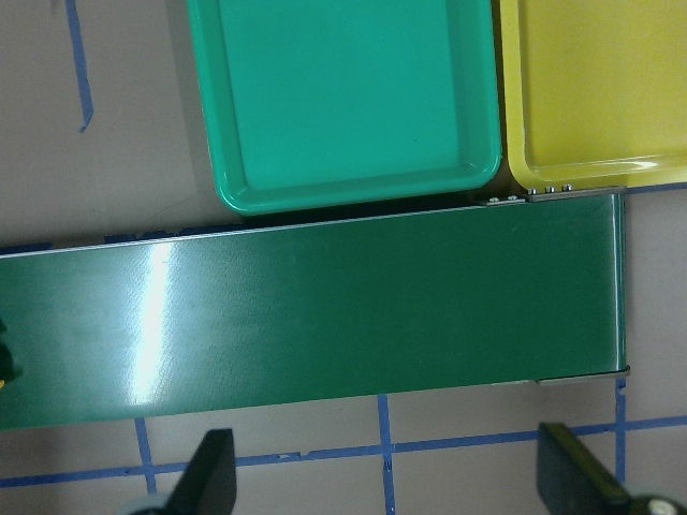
> which direction should the robot hand go, and how much, to face the green tray located at (351,101) straight on
(A) left 0.8 centimeters, then up 16.6 centimeters
(B) left 0.8 centimeters, then down 16.6 centimeters
A
> how far in front of the tool tip is the green tray located at (351,101), along the approach
(A) 47.9 centimeters
(B) 20.2 centimeters
(C) 31.1 centimeters
(D) 13.1 centimeters
C
